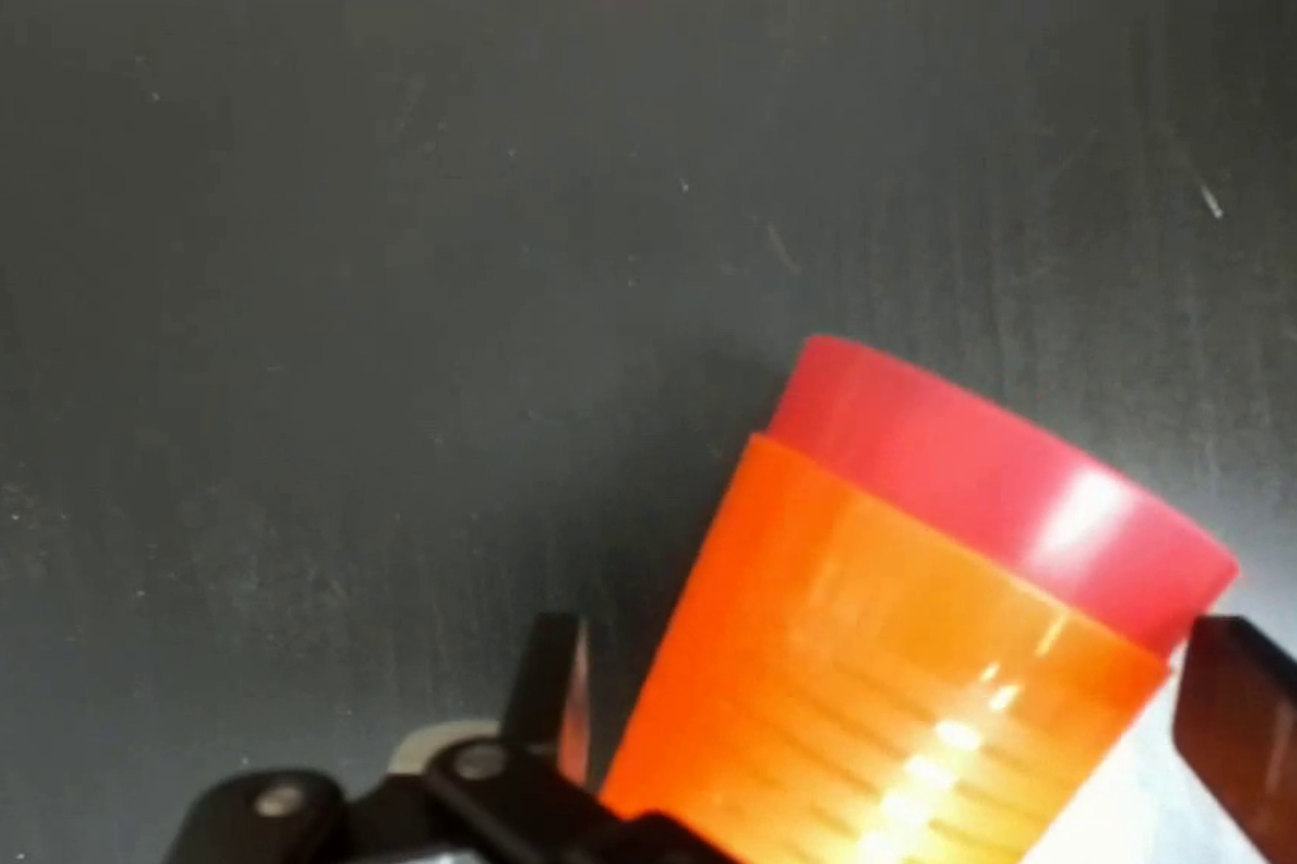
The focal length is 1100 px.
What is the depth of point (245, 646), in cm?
21.7
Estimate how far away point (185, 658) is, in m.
0.216
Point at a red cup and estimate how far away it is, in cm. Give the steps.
Pixel: (1024, 496)
Opposite edges: (792, 374), (1211, 602)
Apparent size = sqrt((1211 - 792)^2 + (602 - 374)^2) = 477 px
Actual size ≈ 6.5 cm
Depth = focal length * actual size / apparent size = 1100 * 6.5 / 477 = 15.0 cm
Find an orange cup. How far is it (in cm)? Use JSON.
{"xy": [890, 661], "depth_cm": 14.1}
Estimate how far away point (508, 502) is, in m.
0.218
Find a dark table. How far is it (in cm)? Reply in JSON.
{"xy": [155, 376], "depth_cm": 21.7}
